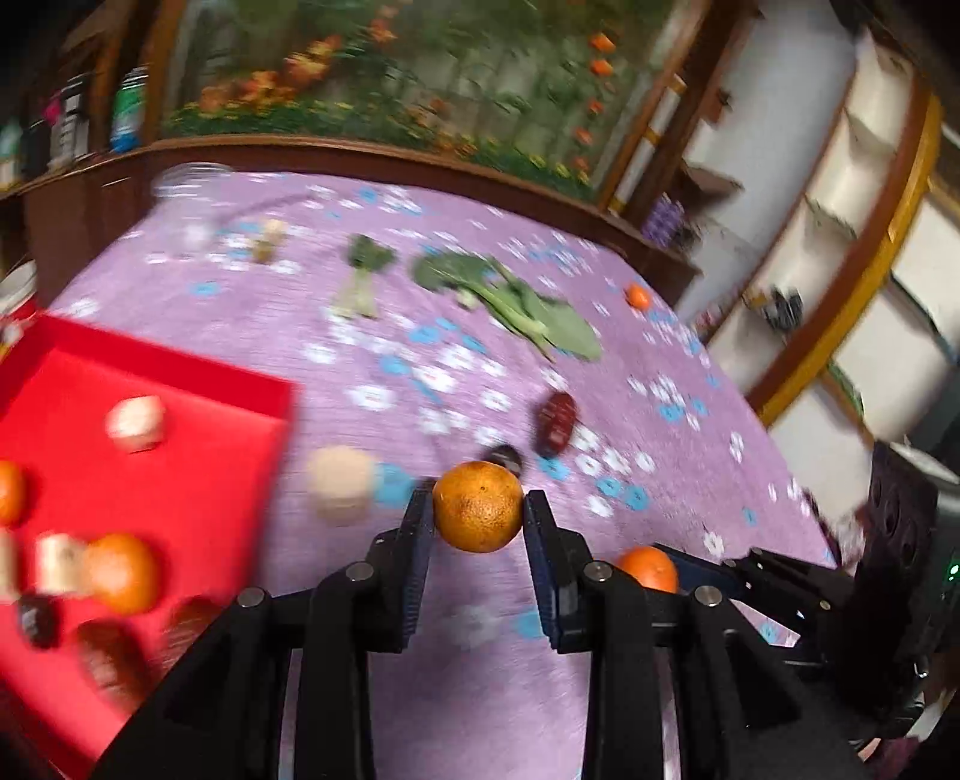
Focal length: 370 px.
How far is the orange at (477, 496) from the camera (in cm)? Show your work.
Real size ≈ 3.1 cm
Opposite edges: (477, 461), (477, 552)
Size in the image = 552 - 461 = 91 px
Depth = focal length * real size / size in the image = 370 * 3.1 / 91 = 12.6 cm
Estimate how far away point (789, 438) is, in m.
1.050
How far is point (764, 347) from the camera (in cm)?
112.0
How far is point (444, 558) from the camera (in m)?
0.172
